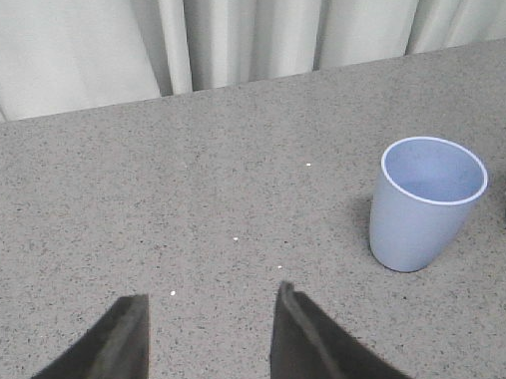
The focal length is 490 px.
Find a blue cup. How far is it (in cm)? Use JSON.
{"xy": [431, 183], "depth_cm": 43.1}
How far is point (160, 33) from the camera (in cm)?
60.4
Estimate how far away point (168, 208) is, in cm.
51.0
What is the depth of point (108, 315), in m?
0.103
